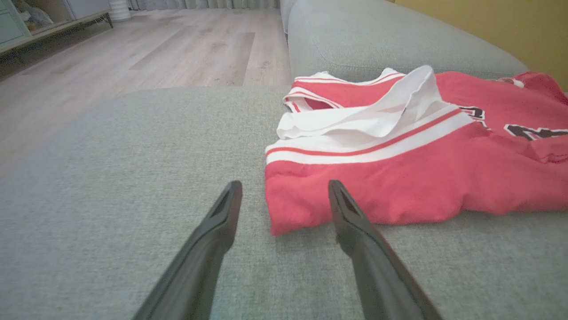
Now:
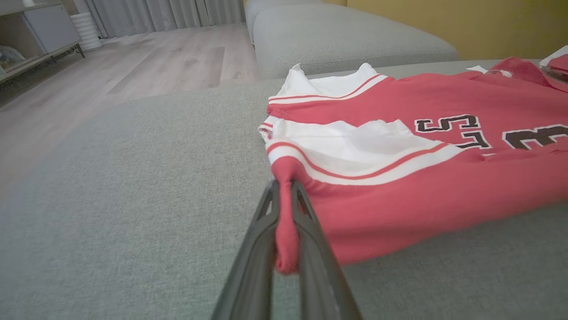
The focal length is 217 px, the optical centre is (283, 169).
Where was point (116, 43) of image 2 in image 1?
[146, 16]
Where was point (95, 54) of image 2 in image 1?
[123, 26]
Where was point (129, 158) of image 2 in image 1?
[124, 191]
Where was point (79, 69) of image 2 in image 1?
[105, 39]
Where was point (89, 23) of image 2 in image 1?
out of view
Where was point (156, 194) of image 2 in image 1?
[153, 279]
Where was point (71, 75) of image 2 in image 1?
[96, 44]
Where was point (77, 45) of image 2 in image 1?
[106, 14]
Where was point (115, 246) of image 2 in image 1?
out of view
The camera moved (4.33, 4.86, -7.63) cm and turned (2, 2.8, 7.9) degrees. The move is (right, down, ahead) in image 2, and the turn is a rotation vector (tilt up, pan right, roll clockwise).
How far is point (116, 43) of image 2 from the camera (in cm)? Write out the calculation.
Same point in image 1: (146, 16)
Lens distortion: too large to triangulate
Depth by eye ~ 254.4 cm
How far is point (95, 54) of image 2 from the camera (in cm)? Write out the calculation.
Same point in image 1: (123, 26)
Lens distortion: too large to triangulate
Depth by eye ~ 215.5 cm
